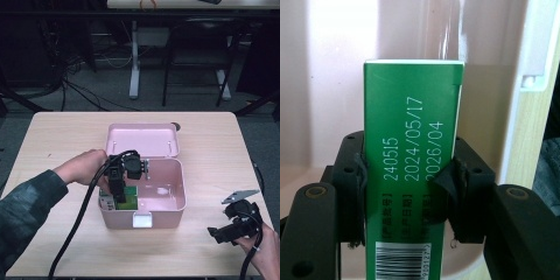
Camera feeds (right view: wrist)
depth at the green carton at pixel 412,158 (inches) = 3.5
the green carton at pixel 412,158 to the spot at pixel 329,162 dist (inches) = 6.0
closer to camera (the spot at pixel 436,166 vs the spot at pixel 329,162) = spot at pixel 436,166
